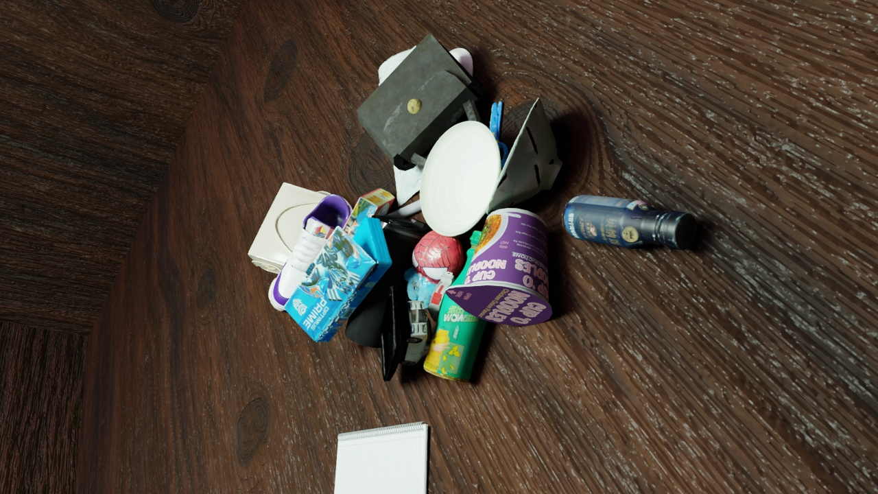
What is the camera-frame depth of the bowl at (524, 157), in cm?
85.5
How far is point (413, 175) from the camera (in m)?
1.137
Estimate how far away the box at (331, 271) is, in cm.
101.3
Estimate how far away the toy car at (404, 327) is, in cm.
93.8
